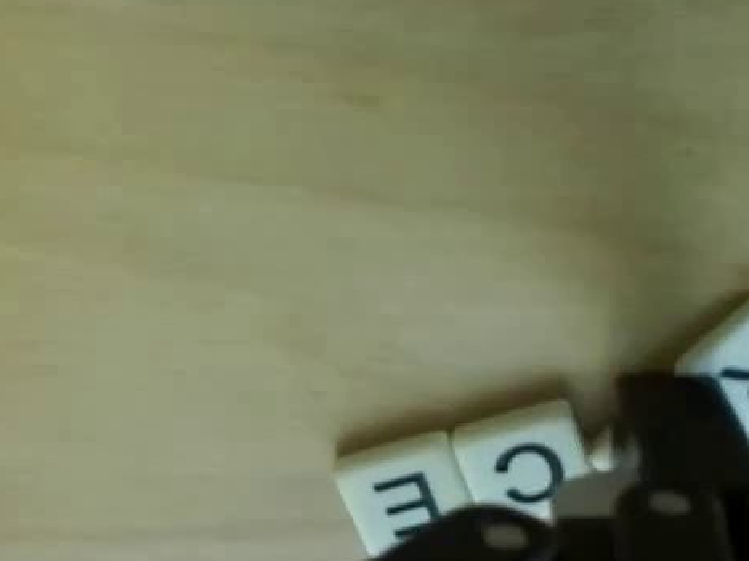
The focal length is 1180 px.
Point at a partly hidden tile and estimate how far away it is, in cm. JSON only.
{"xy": [401, 488], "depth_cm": 17.6}
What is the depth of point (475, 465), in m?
0.175
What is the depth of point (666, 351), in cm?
17.1
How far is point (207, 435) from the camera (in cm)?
17.5
